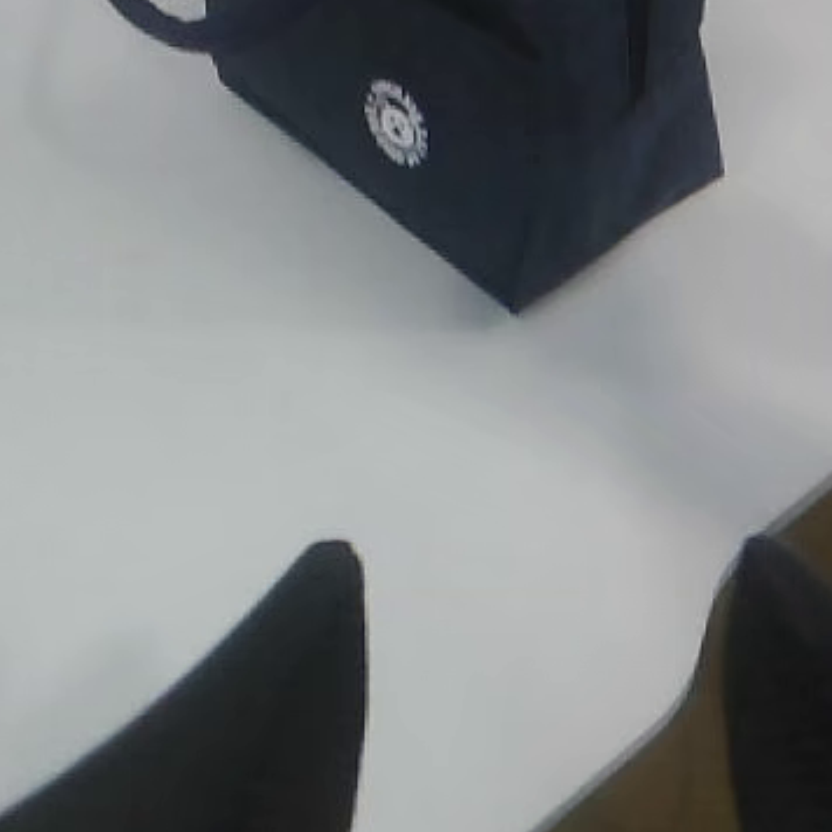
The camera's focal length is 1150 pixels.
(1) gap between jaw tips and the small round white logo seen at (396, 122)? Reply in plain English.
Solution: The small round white logo seen at (396, 122) is located 13.5 inches from the end effector's fingertips.
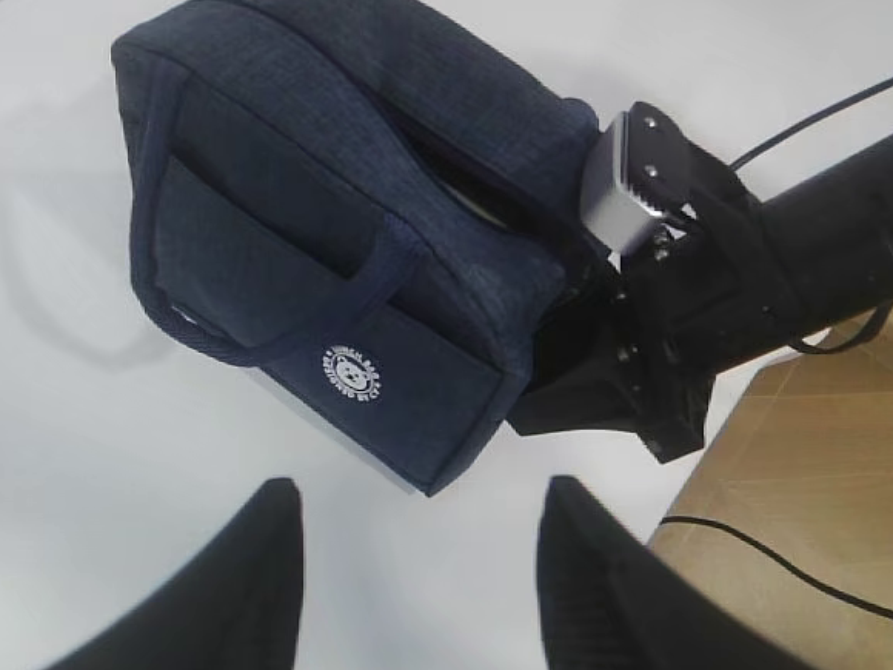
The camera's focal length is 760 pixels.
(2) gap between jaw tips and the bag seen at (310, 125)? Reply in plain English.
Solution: The bag seen at (310, 125) is located 6.7 inches from the end effector's fingertips.
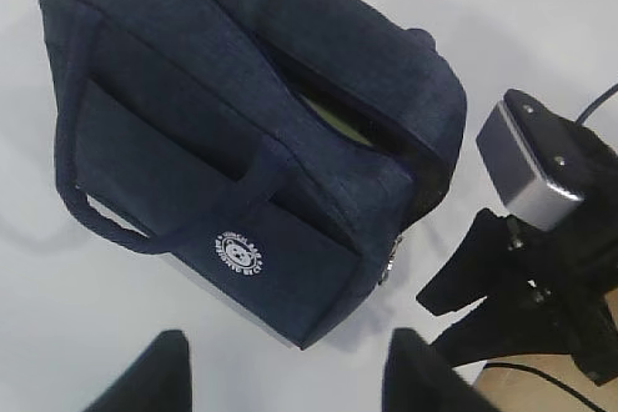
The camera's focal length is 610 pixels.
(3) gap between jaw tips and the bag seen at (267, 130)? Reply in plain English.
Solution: The bag seen at (267, 130) is located 5.9 inches from the end effector's fingertips.
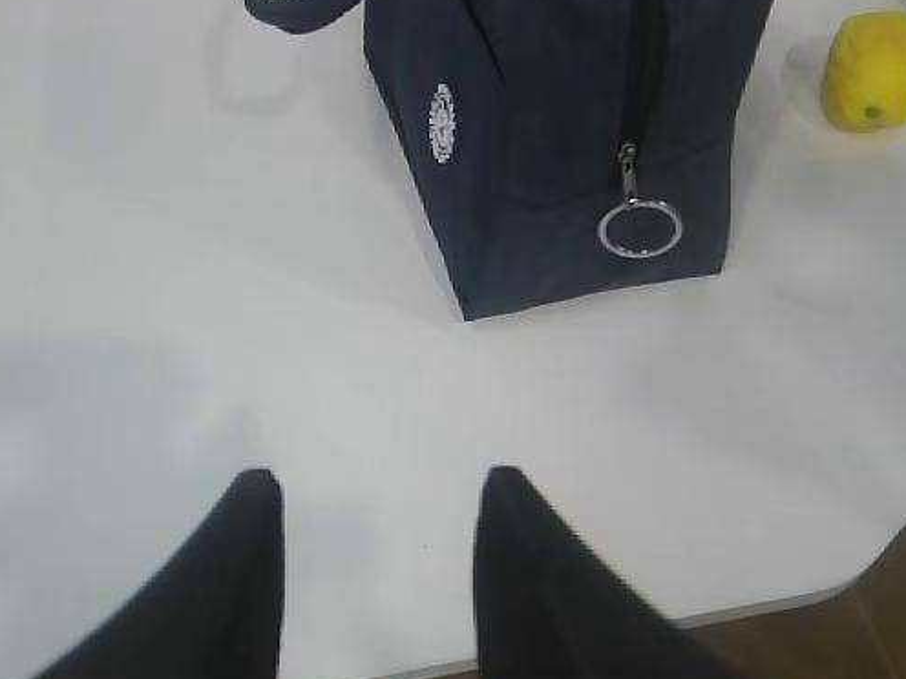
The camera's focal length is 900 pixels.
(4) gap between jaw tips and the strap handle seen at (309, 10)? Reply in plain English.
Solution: The strap handle seen at (309, 10) is located 11.5 inches from the end effector's fingertips.
